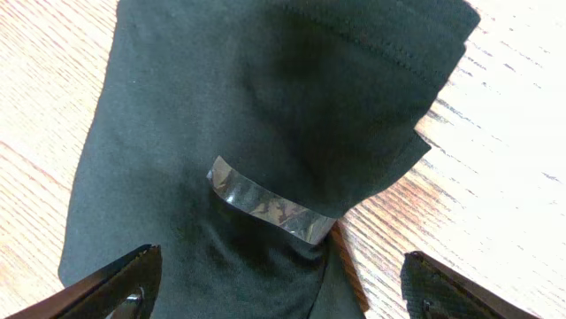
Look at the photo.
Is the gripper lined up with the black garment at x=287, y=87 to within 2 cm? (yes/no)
no

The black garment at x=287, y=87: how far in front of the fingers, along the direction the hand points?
Still 39 mm.

